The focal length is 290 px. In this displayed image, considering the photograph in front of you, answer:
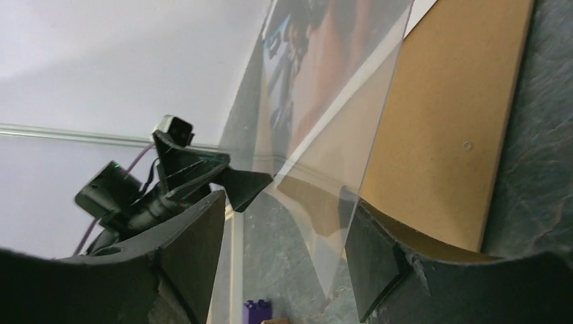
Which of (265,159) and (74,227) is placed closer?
(265,159)

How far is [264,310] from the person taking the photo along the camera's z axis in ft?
1.243

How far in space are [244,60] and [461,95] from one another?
2.007 ft

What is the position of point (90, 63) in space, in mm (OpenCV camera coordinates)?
(-462, -237, 689)

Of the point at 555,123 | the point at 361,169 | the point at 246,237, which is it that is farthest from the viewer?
the point at 246,237

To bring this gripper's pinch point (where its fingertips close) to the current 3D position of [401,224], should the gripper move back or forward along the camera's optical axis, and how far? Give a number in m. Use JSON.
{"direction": "back", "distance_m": 0.053}

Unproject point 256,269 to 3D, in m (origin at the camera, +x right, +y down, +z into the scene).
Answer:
(-0.045, 0.170, 0.464)

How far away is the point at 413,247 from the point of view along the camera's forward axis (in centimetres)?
7.5

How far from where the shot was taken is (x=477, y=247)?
129 mm

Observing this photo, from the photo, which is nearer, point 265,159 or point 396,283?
point 396,283

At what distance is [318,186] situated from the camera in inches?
10.96

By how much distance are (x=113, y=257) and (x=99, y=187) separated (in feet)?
1.227

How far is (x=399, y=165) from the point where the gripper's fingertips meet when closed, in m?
0.079

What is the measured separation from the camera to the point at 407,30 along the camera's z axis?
7.09 inches

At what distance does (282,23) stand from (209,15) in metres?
0.222

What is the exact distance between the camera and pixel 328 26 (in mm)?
284

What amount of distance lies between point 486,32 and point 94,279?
169 millimetres

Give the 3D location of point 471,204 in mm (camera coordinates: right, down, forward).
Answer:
(86, 19, 133)

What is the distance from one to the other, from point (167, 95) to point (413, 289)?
0.859 m

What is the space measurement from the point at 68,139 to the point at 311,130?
1028 mm

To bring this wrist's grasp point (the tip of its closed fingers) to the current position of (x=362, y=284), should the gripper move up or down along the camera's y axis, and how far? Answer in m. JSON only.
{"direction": "down", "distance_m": 0.027}

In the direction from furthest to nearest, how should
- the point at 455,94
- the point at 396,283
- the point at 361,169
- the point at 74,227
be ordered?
1. the point at 74,227
2. the point at 361,169
3. the point at 455,94
4. the point at 396,283

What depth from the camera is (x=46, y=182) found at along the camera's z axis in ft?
3.036

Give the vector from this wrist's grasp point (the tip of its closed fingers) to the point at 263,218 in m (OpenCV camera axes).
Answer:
(-0.031, 0.068, 0.300)

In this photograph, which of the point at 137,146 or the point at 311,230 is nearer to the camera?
the point at 311,230

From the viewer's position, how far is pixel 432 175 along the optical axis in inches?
6.10

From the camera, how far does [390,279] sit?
78mm
